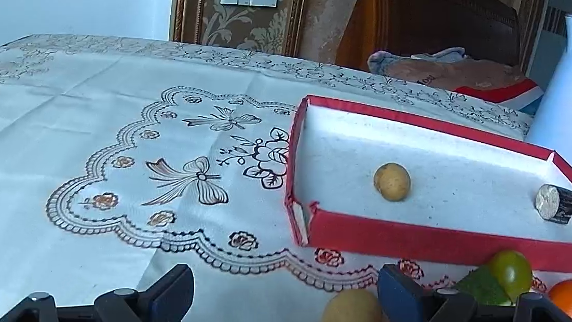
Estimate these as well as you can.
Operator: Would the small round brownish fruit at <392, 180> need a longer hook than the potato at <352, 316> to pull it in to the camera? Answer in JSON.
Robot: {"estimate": "yes"}
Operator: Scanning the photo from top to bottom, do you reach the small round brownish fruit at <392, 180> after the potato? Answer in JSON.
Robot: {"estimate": "no"}
